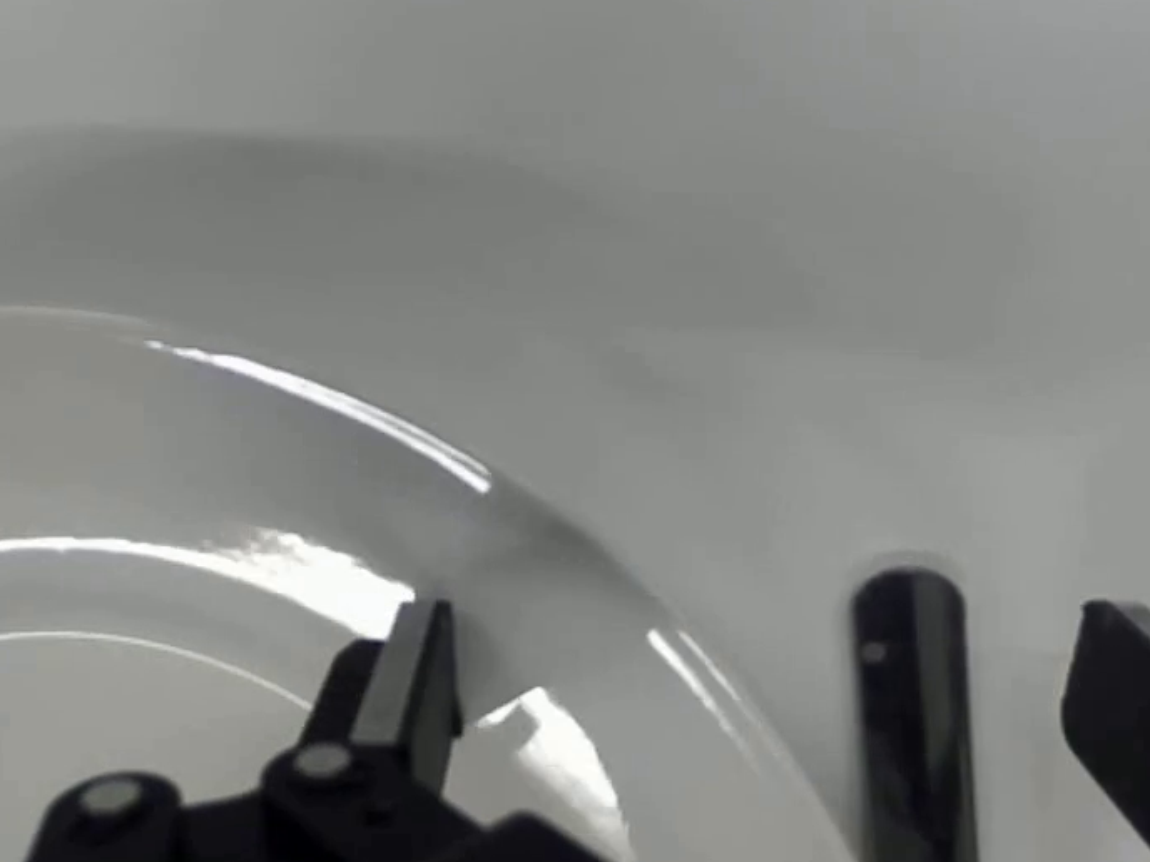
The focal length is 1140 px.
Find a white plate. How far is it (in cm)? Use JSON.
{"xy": [27, 466], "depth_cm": 17.9}
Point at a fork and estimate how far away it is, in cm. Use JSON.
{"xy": [913, 715], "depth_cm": 16.8}
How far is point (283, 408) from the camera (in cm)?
17.8
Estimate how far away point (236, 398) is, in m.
0.179
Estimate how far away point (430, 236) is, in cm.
17.4
